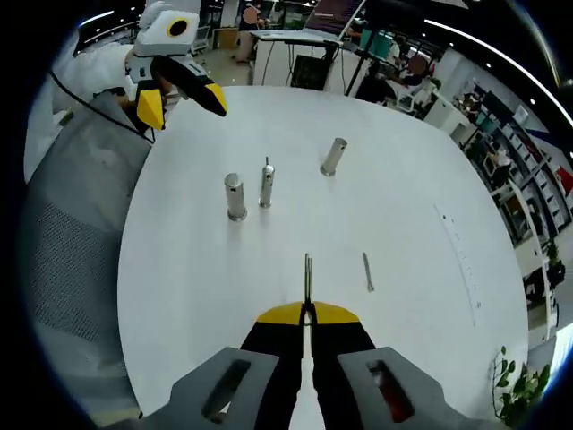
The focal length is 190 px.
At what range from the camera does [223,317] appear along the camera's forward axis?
0.168 meters

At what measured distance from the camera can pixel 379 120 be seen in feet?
1.574

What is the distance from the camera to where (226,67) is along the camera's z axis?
7.691 feet

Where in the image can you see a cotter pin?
(306, 273)

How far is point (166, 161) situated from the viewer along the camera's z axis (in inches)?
9.84

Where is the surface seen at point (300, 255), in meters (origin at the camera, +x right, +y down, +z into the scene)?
(0.002, 0.043, 0.222)

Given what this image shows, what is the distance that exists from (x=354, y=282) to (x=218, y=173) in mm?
241

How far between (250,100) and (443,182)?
1.800ft

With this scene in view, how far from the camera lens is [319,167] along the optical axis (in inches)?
12.04

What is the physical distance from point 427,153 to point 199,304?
2.138ft

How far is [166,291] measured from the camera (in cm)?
16.4

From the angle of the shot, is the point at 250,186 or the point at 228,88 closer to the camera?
the point at 250,186

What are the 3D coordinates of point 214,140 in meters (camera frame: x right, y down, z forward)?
(-0.149, -0.141, 0.293)

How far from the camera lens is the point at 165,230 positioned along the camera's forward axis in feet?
0.649

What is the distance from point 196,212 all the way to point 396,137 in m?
0.514

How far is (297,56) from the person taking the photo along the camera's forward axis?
5.242 feet

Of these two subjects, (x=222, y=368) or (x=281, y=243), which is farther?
(x=281, y=243)

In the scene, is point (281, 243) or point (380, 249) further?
point (380, 249)
